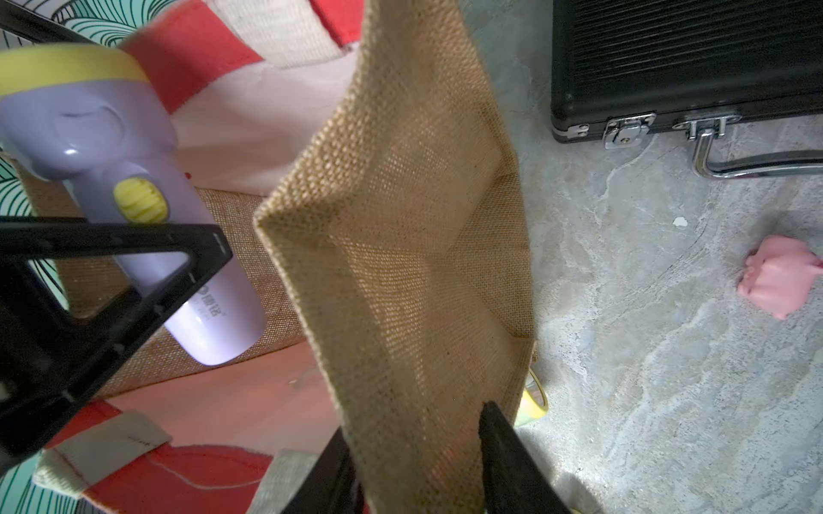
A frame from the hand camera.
[INFO] the lilac flashlight range from camera: 11 cm.
[INFO] shift to point the gripper at the black hard case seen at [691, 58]: 17 cm right; 11 cm up.
[INFO] the lilac flashlight lateral side relative to the gripper: Left.
[INFO] depth to the black hard case: 18 cm.
